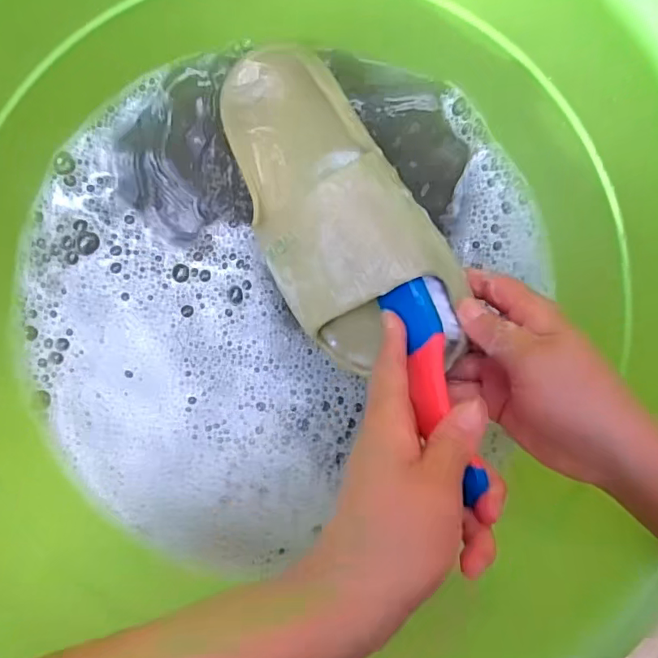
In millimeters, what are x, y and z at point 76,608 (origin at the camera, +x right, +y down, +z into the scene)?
(-150, 166, 320)

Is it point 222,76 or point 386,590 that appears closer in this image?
point 386,590

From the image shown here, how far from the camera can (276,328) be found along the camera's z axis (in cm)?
36.5

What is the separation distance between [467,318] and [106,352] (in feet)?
0.760

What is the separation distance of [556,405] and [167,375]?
0.785ft

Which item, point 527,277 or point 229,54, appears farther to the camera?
point 527,277

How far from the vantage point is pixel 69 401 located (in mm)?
356

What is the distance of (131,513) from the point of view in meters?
0.363

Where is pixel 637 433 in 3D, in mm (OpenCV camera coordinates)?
(135, 46, 235)

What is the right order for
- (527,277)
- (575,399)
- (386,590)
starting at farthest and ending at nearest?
(527,277)
(575,399)
(386,590)

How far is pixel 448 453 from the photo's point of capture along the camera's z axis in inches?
9.00

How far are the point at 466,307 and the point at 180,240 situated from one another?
0.627 ft

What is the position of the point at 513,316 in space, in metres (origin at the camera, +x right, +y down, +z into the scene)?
(0.099, -0.007, 0.287)

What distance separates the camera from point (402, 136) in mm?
371

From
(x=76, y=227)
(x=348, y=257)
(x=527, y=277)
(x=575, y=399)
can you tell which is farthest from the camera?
(x=527, y=277)

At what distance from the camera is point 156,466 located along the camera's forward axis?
0.363 metres

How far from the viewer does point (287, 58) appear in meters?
0.337

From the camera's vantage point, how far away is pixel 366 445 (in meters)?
0.232

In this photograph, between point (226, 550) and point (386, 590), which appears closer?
point (386, 590)

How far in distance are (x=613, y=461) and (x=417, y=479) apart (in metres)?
0.093

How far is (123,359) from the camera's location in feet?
1.167

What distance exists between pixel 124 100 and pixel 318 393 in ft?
0.752

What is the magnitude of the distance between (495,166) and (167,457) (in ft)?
0.995
